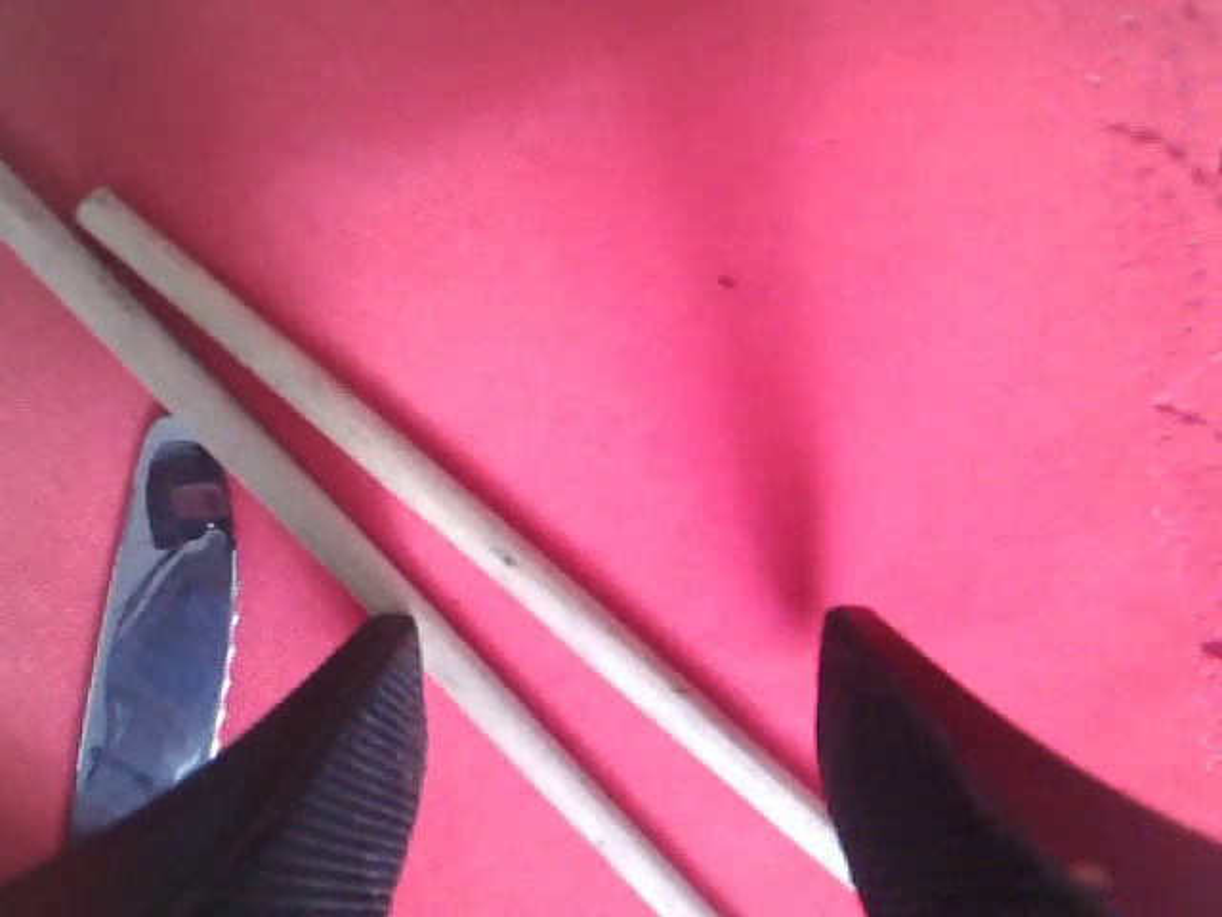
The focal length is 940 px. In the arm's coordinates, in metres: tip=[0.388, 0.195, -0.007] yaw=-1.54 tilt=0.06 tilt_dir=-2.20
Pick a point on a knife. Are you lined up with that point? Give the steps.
Knife: pixel (155, 707)
Spot straight below the gripper: (614, 645)
Offset right in the picture ≈ -0.062 m
Offset up in the picture ≈ -0.010 m
Picture right, in the arm's axes = (cos(yaw), sin(yaw)) = (cos(-1.54), sin(-1.54)) = (0.031, -1.000)
Picture up, in the arm's axes = (-sin(yaw), cos(yaw)) = (1.000, 0.031)
Move = offset right × picture right + offset up × picture up = -0.062 × (0.031, -1.000) + (-0.010) × (1.000, 0.031) = (-0.012, 0.062) m
Goal = tip + move = (0.388, 0.195) + (-0.012, 0.062) = (0.376, 0.257) m
Length of the move = √((-0.012)² + 0.062²) = 0.063 m
Lined up (within 0.02 m)? 0.063 ≥ 0.02, so no
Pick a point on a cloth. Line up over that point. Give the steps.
Cloth: pixel (795, 306)
Spot straight below the gripper: (614, 645)
Offset right in the picture ≈ 0.020 m
Offset up in the picture ≈ 0.046 m
Picture right, in the arm's axes = (cos(yaw), sin(yaw)) = (cos(-1.54), sin(-1.54)) = (0.031, -1.000)
Picture up, in the arm's axes = (-sin(yaw), cos(yaw)) = (1.000, 0.031)
Move = offset right × picture right + offset up × picture up = 0.020 × (0.031, -1.000) + 0.046 × (1.000, 0.031) = (0.047, -0.019) m
Goal = tip + move = (0.388, 0.195) + (0.047, -0.019) = (0.435, 0.176) m
Length of the move = √(0.047² + (-0.019)²) = 0.051 m
Lined up before the move (within 0.02 m)? 0.051 ≥ 0.02, so no
